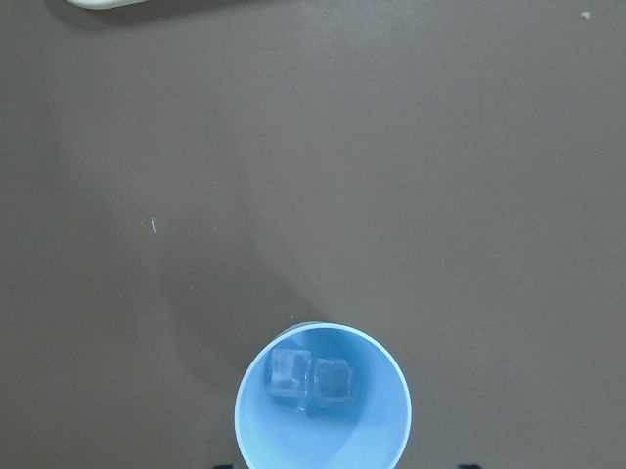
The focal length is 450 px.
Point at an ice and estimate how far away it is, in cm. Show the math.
Location: (290, 363)
Endpoints: (289, 397), (291, 349)
Size in pixels = √((291 - 289)² + (397 - 349)²) = 48 px
Real size ≈ 2.7 cm
Depth = focal length · real size / size in pixels = 450 · 2.7 / 48 = 25.3 cm
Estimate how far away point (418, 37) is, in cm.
30.4
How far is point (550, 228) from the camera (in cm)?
30.2
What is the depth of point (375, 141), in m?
0.30
